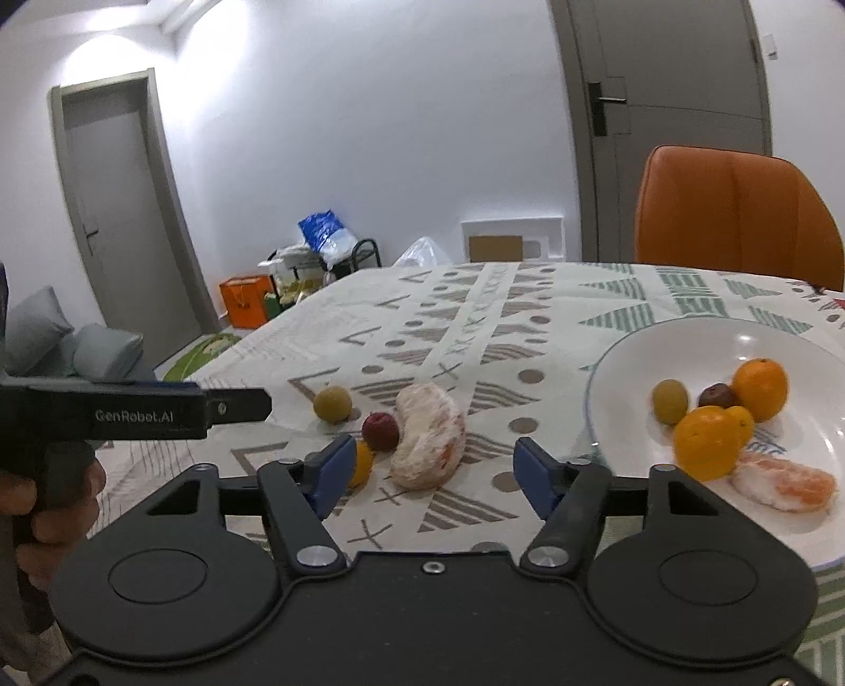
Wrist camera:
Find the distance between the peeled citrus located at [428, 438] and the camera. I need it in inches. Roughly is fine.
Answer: 9
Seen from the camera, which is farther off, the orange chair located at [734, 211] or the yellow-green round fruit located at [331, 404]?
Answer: orange chair
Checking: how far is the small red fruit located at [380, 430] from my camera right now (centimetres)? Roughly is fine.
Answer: 24
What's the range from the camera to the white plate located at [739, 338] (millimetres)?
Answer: 219
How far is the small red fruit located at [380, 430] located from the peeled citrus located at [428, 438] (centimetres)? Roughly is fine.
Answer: 3
